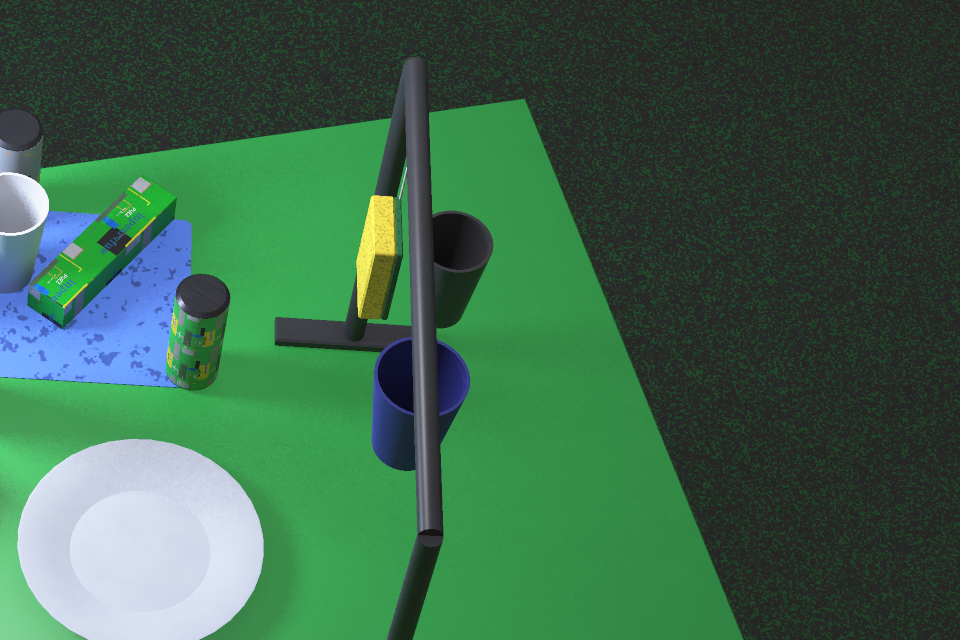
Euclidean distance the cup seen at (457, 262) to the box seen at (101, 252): 0.49 metres
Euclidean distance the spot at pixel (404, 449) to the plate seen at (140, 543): 0.42 metres
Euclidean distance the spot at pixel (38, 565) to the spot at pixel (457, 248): 0.52 metres
